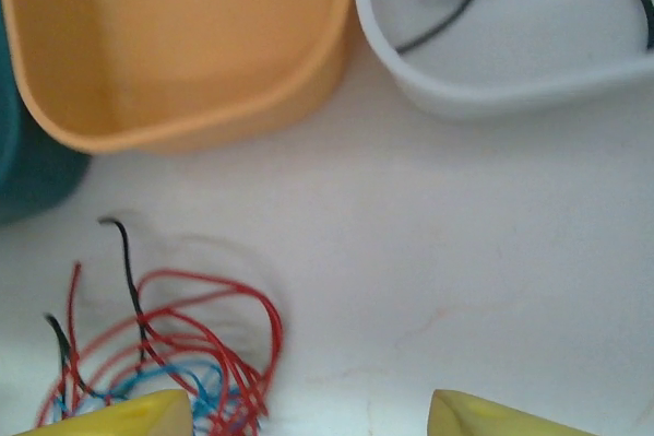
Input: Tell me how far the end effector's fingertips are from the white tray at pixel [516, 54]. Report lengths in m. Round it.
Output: 0.21 m.
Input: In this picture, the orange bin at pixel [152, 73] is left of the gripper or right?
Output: Left.
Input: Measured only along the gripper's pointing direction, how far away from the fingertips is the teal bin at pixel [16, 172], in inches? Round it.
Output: 5 in.
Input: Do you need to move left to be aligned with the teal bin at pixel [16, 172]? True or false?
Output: True.
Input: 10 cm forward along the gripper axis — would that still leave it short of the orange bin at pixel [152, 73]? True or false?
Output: True.
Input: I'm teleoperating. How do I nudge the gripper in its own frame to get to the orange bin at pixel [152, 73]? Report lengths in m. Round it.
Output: 0.09 m to the left, 0.06 m up and 0.21 m forward.
